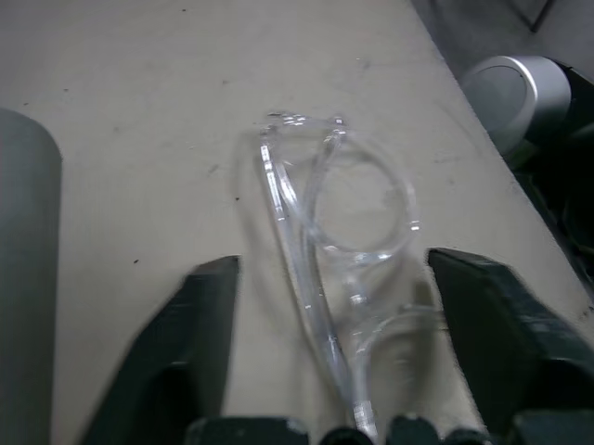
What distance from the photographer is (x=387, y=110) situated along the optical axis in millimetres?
138

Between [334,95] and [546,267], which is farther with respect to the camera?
[334,95]

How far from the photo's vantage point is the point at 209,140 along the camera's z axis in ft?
0.428

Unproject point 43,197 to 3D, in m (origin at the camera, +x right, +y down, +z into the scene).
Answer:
(-0.073, -0.008, 0.104)

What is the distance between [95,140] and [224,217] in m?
0.057

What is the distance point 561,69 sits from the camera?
31.3 cm

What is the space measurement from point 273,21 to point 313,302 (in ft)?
0.392

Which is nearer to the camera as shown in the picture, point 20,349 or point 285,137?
point 20,349

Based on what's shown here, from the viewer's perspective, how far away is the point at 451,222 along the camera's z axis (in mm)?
120

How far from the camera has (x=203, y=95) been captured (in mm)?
138

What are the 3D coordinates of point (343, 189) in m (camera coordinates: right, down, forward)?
(0.016, -0.012, 0.124)

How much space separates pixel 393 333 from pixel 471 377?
0.082 feet

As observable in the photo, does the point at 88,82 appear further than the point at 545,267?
Yes

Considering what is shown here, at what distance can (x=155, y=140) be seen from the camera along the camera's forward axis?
0.426ft

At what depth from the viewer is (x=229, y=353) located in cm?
9.6

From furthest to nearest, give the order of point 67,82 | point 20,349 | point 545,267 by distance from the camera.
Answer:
1. point 67,82
2. point 545,267
3. point 20,349

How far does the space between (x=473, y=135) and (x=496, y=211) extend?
0.103 ft

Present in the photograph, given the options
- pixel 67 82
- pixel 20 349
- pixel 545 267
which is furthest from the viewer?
pixel 67 82

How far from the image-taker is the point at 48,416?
88 millimetres

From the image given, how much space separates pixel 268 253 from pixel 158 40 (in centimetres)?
10.3

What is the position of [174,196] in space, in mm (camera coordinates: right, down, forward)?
(-41, -10, 122)

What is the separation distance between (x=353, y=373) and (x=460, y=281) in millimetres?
38

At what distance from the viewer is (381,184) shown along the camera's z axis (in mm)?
125
